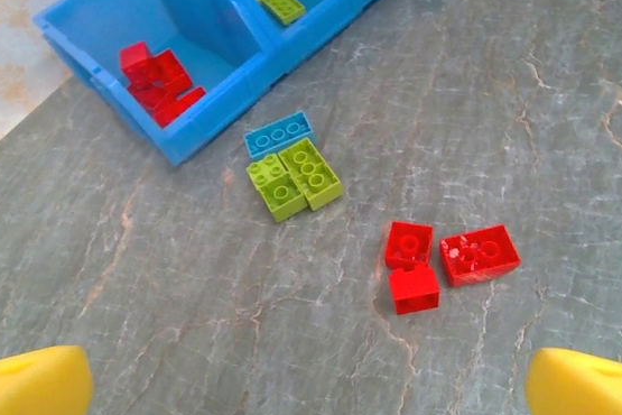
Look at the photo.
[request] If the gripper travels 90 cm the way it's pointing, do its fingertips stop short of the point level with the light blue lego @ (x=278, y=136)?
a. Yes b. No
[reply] b. No
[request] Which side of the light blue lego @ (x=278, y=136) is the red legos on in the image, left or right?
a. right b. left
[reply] a. right
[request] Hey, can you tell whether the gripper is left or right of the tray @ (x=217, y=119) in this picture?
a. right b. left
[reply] a. right
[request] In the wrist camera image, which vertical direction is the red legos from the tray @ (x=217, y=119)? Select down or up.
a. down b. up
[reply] a. down
